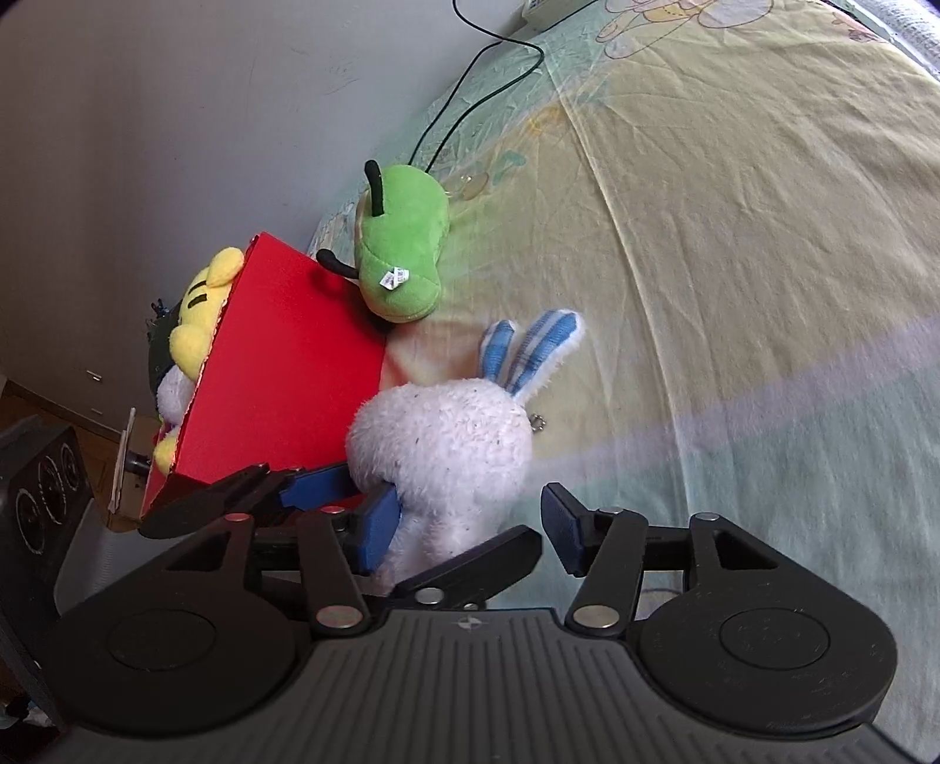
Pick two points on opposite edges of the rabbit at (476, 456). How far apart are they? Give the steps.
Physical size ≈ 4.8 cm
Edge pixels: (434, 385), (508, 509)
Size in pixels = sqrt((508 - 434)^2 + (509 - 385)^2) = 144 px
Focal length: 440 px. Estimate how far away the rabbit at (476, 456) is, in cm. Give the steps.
Distance from the camera = focal length * physical size / size in pixels = 440 * 4.8 / 144 = 14.7 cm
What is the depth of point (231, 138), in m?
0.606
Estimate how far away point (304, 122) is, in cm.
59.9
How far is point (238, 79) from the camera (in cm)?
50.5
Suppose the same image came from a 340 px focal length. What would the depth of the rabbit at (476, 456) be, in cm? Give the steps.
Distance from the camera = focal length * physical size / size in pixels = 340 * 4.8 / 144 = 11.3 cm
